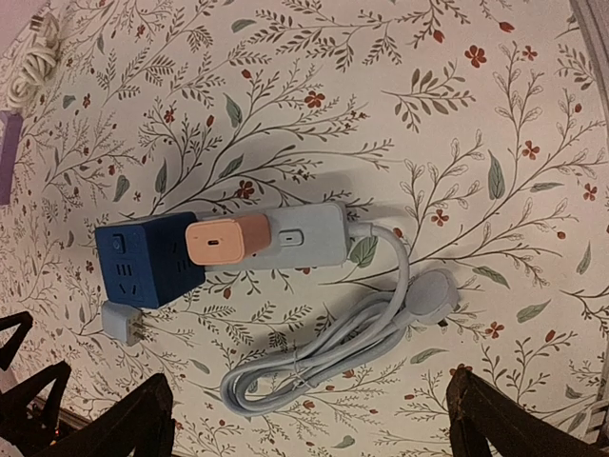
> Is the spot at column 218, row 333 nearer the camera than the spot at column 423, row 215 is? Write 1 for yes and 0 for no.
0
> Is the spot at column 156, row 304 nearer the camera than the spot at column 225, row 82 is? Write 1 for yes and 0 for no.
1
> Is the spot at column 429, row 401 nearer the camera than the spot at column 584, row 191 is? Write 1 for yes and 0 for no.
0
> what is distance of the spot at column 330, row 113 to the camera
23.2 centimeters
